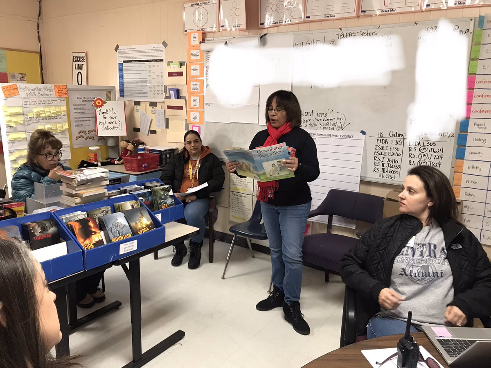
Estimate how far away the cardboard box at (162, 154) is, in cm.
409.4
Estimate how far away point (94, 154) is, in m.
4.348
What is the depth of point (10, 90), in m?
3.592
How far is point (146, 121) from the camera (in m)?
4.387
